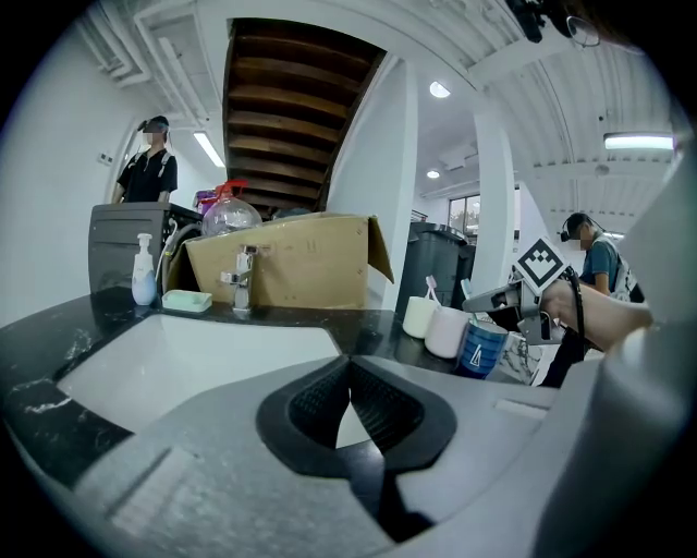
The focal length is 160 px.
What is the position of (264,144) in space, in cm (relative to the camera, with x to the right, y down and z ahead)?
(-91.2, -144.7, 138.5)

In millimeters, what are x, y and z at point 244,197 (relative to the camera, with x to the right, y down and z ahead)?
(-1428, -1099, 1925)

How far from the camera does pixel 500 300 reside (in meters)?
0.214

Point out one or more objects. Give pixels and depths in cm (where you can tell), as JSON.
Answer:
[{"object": "blue cup", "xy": [479, 351], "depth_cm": 21.8}, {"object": "sink", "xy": [185, 364]}]

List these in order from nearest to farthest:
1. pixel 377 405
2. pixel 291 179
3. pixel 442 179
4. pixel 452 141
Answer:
pixel 377 405
pixel 291 179
pixel 452 141
pixel 442 179

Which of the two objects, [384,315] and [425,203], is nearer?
[384,315]

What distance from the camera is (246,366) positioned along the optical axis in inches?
8.29

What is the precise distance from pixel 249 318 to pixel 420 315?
414 millimetres

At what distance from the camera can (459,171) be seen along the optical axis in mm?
3189

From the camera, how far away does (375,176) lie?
1048 mm

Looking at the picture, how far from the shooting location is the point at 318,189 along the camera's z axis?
2.079 meters

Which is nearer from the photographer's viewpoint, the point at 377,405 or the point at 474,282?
the point at 377,405

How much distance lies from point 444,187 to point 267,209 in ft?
13.436

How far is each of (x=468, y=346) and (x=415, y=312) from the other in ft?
0.519

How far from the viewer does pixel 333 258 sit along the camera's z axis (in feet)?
1.548

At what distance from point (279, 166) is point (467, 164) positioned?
163.39 inches

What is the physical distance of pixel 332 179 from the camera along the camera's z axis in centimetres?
227.2

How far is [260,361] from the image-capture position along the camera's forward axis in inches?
9.14
